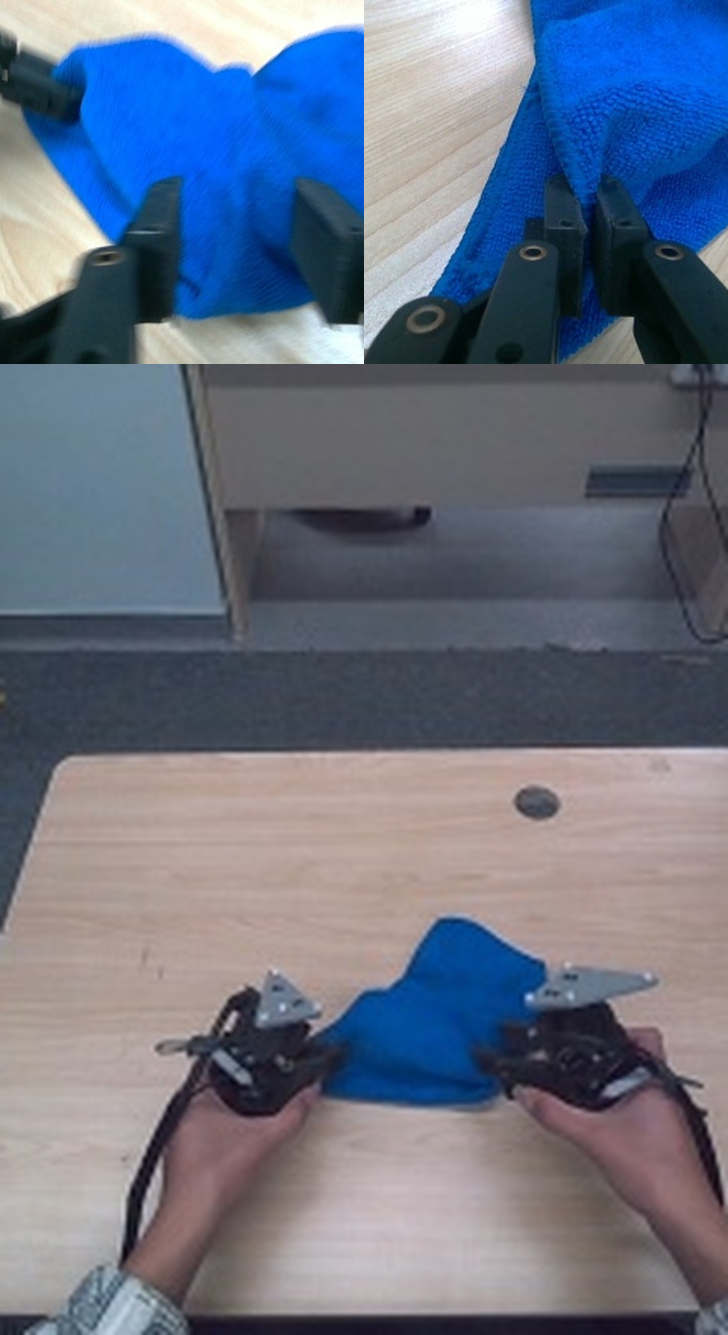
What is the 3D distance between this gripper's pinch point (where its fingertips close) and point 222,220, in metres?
0.037

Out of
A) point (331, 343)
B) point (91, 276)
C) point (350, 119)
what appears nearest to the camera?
point (91, 276)

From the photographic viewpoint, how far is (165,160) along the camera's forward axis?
6.63 inches

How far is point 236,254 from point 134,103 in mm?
97

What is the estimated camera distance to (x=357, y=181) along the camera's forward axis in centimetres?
14.2

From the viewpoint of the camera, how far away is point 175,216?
0.081m

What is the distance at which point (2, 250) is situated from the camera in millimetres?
180

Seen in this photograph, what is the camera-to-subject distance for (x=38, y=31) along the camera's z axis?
0.955 ft

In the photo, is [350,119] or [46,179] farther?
[46,179]

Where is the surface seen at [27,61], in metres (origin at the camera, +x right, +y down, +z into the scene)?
(-0.082, -0.065, 0.184)

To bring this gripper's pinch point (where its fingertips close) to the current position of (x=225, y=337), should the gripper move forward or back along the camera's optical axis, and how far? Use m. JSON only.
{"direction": "forward", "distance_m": 0.022}

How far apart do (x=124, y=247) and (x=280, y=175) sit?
8.4cm

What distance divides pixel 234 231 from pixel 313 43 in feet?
0.409

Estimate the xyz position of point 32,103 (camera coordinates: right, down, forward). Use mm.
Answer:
(-79, -42, 182)

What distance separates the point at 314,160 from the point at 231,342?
0.290ft

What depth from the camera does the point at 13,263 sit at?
174mm

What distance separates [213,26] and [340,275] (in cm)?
22.3

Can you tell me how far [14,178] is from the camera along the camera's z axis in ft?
0.674

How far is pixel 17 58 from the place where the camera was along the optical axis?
18.5cm

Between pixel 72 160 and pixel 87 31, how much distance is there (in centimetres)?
13.8

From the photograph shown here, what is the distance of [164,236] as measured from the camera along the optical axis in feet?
0.236

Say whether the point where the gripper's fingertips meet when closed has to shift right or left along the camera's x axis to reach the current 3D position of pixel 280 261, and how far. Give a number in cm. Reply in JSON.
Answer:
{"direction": "right", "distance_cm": 2.1}

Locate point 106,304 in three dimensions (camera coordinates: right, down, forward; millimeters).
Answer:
(-12, 20, 56)

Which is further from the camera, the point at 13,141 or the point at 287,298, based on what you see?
the point at 13,141

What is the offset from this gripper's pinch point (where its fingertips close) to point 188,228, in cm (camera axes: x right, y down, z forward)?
(-1.5, 1.5, 4.2)

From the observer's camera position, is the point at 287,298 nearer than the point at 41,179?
Yes

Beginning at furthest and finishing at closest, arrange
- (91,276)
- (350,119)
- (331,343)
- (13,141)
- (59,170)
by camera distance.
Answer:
1. (13,141)
2. (59,170)
3. (350,119)
4. (331,343)
5. (91,276)
